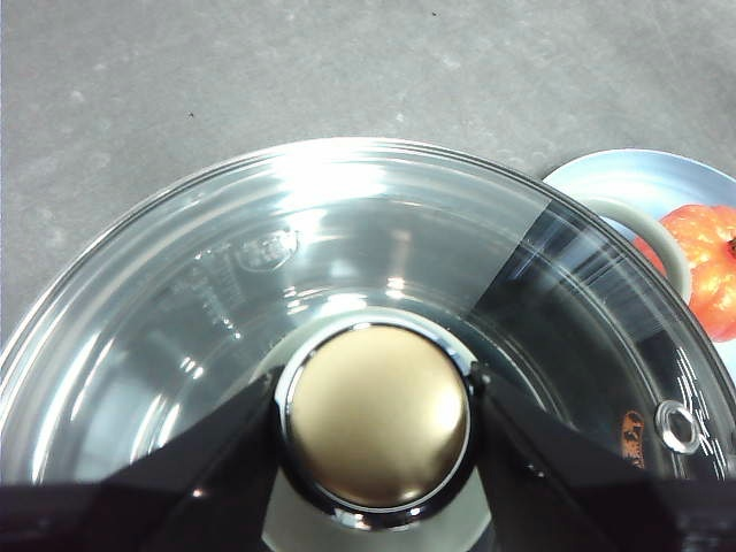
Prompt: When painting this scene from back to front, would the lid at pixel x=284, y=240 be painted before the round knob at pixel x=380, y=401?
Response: Yes.

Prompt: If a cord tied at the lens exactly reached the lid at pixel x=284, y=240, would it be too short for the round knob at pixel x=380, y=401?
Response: No.

